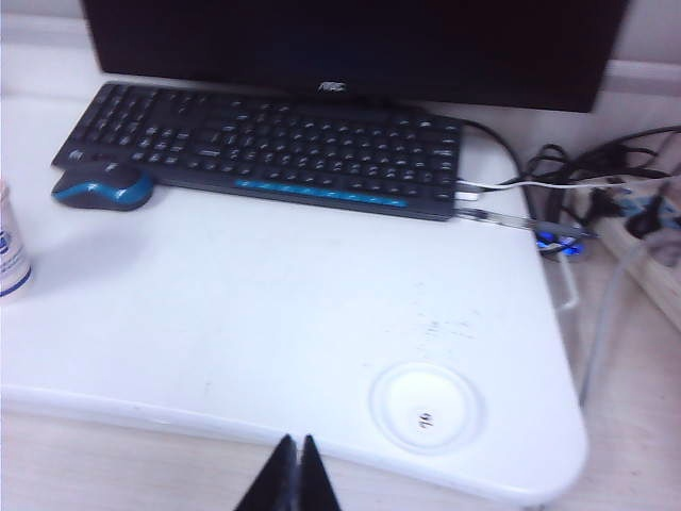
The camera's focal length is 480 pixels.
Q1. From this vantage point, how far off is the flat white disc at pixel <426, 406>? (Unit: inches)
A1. About 12.8 inches from the camera.

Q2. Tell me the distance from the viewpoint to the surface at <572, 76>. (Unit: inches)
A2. It's roughly 19.1 inches from the lens.

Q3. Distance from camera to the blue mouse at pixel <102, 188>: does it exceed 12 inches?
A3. yes

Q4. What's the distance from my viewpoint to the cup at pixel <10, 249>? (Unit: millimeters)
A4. Around 378 millimeters.

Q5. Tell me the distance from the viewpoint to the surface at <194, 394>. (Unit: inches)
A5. About 13.0 inches from the camera.

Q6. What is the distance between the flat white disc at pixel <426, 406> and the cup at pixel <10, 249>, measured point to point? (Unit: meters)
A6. About 0.336 meters apart.

